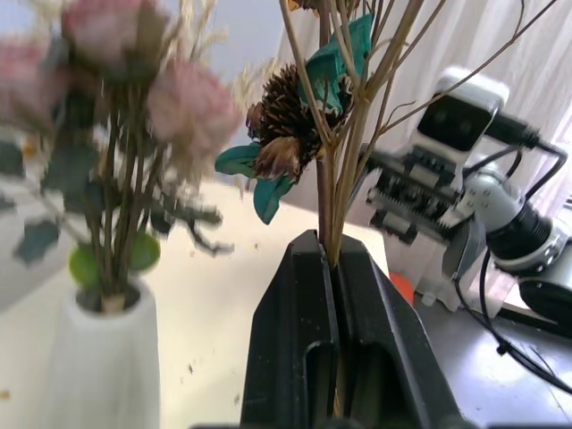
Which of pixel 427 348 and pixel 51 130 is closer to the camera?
pixel 427 348

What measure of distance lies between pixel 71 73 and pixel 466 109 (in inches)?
8.61

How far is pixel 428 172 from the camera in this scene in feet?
0.792

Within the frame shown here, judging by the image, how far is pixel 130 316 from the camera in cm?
18.1

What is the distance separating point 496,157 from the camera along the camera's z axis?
12.21 inches

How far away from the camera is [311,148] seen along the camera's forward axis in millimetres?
85

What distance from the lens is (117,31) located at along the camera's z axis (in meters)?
0.132

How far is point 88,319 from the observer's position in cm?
17.6

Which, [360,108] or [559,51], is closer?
[360,108]

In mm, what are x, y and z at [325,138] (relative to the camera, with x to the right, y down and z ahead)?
(9, -18, 82)

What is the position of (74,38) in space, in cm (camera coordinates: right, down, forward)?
(-8.0, -6.7, 13.1)

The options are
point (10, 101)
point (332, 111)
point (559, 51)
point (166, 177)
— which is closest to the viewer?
point (332, 111)

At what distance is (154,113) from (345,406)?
0.141 meters

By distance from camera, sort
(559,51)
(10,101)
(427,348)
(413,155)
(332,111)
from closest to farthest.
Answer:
(427,348)
(332,111)
(10,101)
(413,155)
(559,51)

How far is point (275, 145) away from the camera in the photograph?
88mm

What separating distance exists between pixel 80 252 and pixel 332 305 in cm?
17.0

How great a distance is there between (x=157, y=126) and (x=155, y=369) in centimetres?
14.7

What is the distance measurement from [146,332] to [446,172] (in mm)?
212

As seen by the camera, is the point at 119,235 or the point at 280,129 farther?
the point at 119,235

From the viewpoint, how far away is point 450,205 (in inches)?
9.27

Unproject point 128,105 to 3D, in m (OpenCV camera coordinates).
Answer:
(-0.070, -0.049, 0.154)

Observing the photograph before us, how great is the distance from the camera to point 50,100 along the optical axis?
0.140 metres
